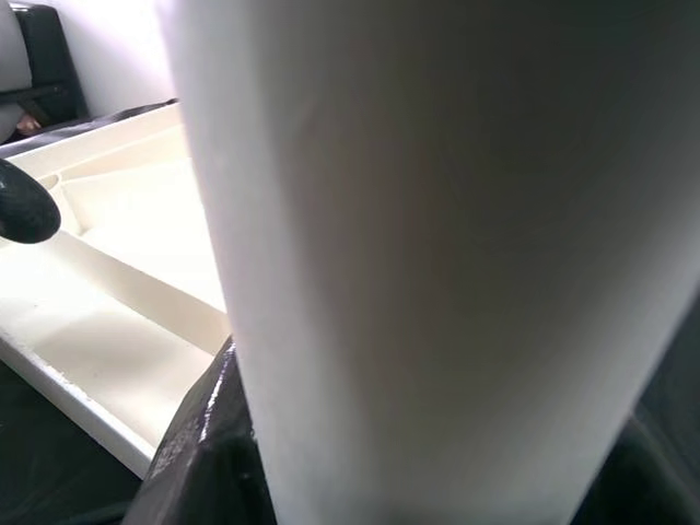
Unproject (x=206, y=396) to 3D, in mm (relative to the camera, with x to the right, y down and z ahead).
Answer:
(-20, 20, 63)

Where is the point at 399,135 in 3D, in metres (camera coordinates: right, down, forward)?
(0.005, -0.011, 0.041)

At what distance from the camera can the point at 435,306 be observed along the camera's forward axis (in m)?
0.048

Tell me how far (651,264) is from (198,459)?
60 mm

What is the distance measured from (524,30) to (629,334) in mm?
38

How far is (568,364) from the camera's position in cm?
5.3

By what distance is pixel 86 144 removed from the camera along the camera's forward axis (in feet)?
1.018

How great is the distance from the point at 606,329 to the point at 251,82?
0.157 ft

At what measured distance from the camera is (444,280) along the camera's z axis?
0.152 feet

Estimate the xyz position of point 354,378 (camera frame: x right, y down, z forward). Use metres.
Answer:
(0.001, 0.015, 0.054)

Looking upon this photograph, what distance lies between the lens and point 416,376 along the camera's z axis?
52 millimetres

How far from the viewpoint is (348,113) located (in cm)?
4.1

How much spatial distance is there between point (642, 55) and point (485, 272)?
2.3 cm

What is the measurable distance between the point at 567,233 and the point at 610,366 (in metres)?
0.022

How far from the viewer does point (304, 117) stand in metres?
0.042

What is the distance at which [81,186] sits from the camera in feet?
0.919

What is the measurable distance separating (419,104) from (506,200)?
12 millimetres

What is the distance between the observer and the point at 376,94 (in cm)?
4.0
